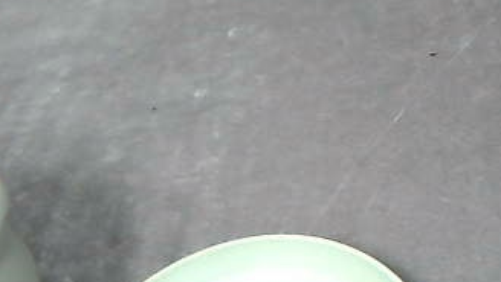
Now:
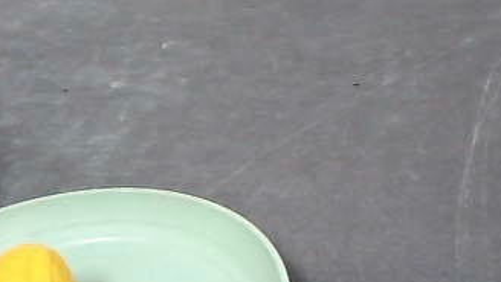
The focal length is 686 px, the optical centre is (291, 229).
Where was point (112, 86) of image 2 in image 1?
[196, 95]
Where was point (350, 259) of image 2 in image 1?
[474, 272]
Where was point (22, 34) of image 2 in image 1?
[90, 43]
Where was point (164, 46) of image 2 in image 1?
[230, 35]
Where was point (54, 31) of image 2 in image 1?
[119, 33]
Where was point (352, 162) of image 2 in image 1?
[450, 155]
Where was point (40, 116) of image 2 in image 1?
[141, 144]
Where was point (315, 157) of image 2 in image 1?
[413, 155]
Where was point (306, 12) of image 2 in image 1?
out of view
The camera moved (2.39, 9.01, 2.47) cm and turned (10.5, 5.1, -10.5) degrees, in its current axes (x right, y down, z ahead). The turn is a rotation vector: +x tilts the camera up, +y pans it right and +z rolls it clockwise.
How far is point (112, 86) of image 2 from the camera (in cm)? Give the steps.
Match in image 1: (196, 95)
Lens distortion: small
Without the rotation = (196, 95) rotated by (-10.5, -5.1, 10.5) degrees = (150, 200)
Shift in y = 200 - 86 = 114 px
Pixels from centre = 200 - 229 = -29 px
Depth = (focal length * move down - pixels from centre * move ahead) / shift = (686 * 9.01 - (-29) * 2.47) / 114 = (6180.86 - (-71.63)) / 114 = 6252.49 / 114 = 54.8 cm
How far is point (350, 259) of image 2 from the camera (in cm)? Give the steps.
Match in image 1: (474, 272)
Lens distortion: small
Without the rotation = (474, 272) rotated by (-10.5, -5.1, 10.5) degrees = (392, 426)
Shift in y = 426 - 259 = 167 px
Pixels from centre = 426 - 229 = 197 px
Depth = (focal length * move down - pixels from centre * move ahead) / shift = (686 * 9.01 - 197 * 2.47) / 167 = (6180.86 - 486.59) / 167 = 5694.27 / 167 = 34.1 cm
